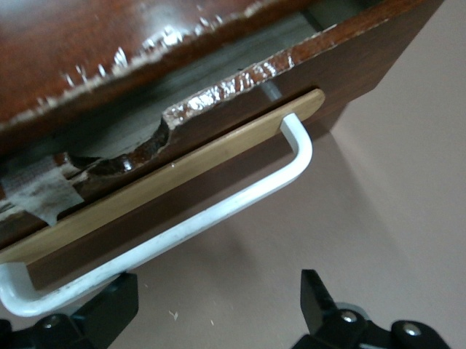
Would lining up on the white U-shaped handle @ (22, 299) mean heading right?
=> Nope
